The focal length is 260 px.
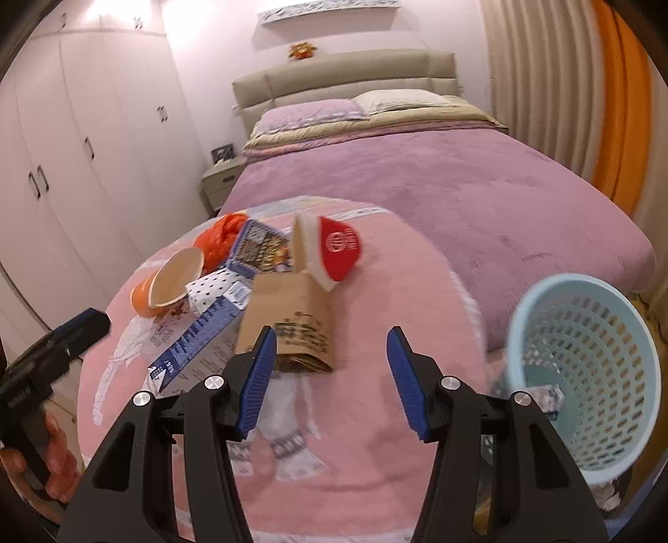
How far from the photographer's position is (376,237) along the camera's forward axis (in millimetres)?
321

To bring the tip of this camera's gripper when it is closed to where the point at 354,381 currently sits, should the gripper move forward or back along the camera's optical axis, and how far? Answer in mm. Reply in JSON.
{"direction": "forward", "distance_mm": 71}

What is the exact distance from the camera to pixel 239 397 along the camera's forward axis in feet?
0.23

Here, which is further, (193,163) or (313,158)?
(193,163)

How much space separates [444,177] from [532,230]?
15.44 inches

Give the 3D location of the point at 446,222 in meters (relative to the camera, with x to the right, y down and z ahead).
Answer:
(0.300, -0.130, 0.633)

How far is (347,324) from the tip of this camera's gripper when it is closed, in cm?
11.4

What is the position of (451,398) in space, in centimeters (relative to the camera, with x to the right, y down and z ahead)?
(3.6, 4.0, 6.7)

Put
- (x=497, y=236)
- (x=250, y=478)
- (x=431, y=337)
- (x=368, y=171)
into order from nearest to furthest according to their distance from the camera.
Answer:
1. (x=250, y=478)
2. (x=431, y=337)
3. (x=497, y=236)
4. (x=368, y=171)

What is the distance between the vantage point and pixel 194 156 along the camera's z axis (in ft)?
6.00

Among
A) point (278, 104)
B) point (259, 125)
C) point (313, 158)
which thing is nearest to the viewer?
point (313, 158)

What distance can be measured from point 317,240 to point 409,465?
0.21 metres

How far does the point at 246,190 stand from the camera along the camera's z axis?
42.62 inches

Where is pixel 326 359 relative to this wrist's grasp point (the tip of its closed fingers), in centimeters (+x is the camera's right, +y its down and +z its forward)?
(-0.7, 3.3, 6.7)

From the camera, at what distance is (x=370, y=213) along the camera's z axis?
357 mm

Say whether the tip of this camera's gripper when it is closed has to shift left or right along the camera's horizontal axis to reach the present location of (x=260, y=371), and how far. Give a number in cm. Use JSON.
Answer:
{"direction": "left", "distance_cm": 2.9}

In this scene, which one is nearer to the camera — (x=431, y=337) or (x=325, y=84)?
(x=431, y=337)

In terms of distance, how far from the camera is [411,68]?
153.6 cm

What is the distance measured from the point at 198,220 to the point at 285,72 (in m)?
1.37

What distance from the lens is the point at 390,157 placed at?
1055 millimetres

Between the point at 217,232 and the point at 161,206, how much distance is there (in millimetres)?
1494

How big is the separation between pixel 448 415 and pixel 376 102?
5.712 feet

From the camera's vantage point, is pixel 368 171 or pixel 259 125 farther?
pixel 259 125

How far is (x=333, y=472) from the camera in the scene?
0.15 m

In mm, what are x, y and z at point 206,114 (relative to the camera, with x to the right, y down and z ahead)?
(-1142, -1396, 1772)

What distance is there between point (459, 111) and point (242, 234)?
1747 millimetres

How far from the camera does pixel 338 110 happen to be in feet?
4.49
